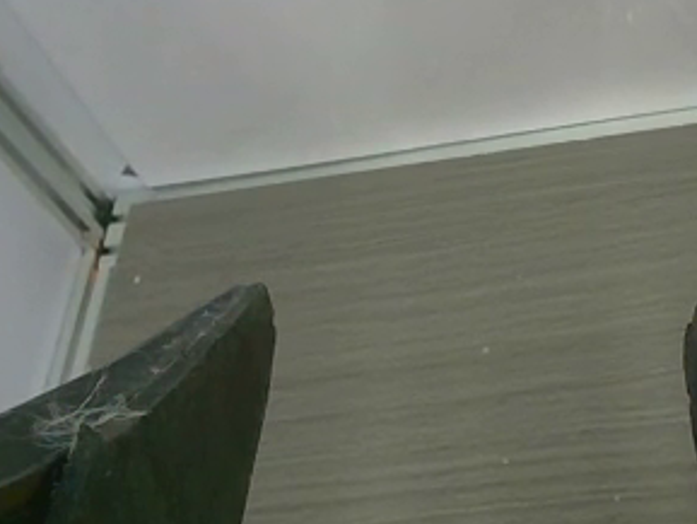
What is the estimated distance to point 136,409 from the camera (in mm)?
101

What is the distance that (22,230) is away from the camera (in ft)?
2.347

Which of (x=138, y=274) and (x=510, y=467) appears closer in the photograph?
(x=510, y=467)

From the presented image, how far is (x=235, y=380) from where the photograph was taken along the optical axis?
135 mm

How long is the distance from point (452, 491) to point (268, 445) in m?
0.120

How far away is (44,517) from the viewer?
0.081 meters

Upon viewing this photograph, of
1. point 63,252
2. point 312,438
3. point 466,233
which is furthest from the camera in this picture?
point 63,252

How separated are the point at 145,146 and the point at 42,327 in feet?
0.492

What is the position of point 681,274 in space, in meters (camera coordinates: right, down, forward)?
(0.203, 0.008, 0.559)

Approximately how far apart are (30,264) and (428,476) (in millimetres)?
347

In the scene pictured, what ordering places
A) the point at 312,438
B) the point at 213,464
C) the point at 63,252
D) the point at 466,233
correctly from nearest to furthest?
1. the point at 213,464
2. the point at 312,438
3. the point at 466,233
4. the point at 63,252

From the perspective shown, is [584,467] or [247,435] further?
[584,467]

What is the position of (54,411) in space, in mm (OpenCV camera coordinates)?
(-29, 15, 101)

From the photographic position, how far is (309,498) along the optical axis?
56.1 centimetres

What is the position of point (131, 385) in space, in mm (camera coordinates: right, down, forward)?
(-23, 13, 108)

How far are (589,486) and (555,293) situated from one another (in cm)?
12.5

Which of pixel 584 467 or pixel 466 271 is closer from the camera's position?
pixel 584 467

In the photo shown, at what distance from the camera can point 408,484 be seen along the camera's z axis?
54.5 cm

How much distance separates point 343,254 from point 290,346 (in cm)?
7.3

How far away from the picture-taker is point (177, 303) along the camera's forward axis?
67.4 cm

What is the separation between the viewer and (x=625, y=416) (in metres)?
0.523

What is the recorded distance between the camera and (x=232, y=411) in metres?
0.134

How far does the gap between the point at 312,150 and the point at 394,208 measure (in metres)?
0.090
